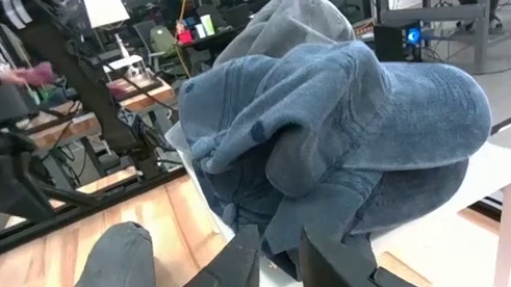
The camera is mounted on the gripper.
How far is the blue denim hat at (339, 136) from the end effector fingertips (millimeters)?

About 81 mm straight-line.

